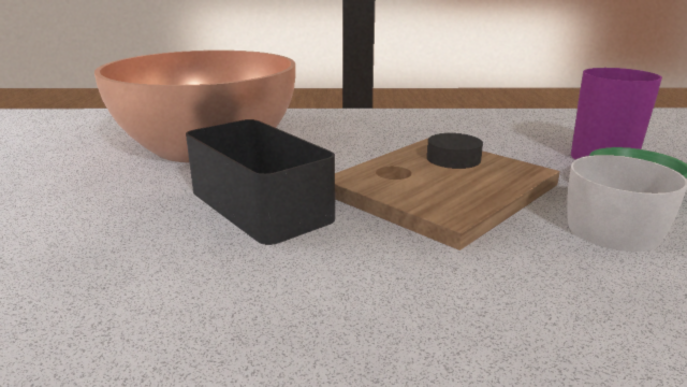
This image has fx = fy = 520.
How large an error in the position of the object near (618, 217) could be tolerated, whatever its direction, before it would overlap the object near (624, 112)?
About 88 mm.

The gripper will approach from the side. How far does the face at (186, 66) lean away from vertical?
About 8°.

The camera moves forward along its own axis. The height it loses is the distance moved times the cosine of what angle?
About 66°.

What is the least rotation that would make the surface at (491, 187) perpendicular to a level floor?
About 90°.

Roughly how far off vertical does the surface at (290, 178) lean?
About 0°.

